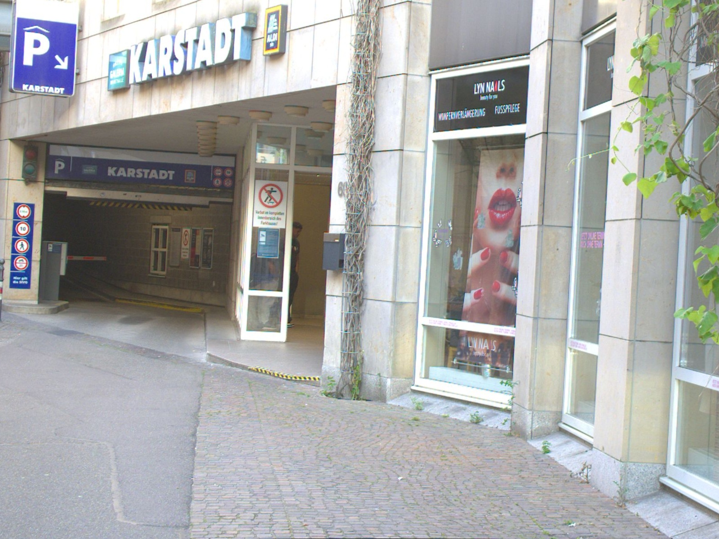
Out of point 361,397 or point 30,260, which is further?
point 30,260

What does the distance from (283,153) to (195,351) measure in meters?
3.18

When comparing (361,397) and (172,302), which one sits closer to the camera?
(361,397)

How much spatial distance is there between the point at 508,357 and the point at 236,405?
8.55 ft

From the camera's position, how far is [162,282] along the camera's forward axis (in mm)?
36532

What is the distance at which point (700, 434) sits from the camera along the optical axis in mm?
9467

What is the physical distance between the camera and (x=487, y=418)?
45.6 ft

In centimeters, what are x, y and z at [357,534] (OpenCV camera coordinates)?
(-1, 139, 815)

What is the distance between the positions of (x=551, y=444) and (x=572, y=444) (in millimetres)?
303

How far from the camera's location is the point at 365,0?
626 inches

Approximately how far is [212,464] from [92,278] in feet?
98.1

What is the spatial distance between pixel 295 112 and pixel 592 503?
10483 mm

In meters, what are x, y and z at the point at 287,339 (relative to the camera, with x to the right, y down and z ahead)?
(-1.02, 0.99, 21.97)

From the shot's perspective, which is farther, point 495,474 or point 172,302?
point 172,302

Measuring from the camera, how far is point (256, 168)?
85.3 ft

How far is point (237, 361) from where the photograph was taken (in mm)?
18849

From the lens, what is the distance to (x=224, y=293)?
32993mm

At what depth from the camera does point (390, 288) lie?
15399 mm

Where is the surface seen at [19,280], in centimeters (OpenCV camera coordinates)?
(-640, 21, 2904)

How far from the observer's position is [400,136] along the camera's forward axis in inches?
603

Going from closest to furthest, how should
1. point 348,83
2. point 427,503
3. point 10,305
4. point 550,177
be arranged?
point 427,503 < point 550,177 < point 348,83 < point 10,305

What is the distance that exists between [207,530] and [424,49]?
25.9ft

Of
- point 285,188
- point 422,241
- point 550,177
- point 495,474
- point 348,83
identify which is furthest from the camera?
point 285,188
